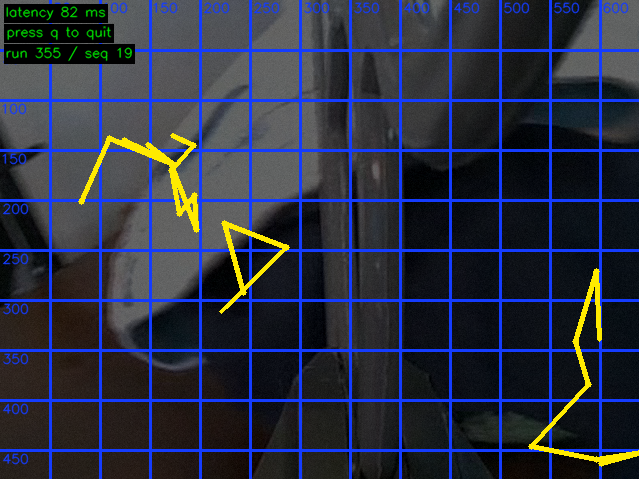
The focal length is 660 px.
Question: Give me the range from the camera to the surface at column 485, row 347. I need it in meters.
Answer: 0.204

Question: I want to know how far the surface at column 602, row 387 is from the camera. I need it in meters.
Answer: 0.184

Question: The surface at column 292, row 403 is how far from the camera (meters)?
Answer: 0.084

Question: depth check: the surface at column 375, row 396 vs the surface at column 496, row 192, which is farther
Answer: surface at column 496, row 192

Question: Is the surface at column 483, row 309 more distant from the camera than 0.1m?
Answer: Yes

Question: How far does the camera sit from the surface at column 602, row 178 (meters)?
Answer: 0.216

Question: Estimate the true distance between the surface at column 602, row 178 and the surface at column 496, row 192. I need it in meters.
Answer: 0.033

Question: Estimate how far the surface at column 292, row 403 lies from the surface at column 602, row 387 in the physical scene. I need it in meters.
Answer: 0.131

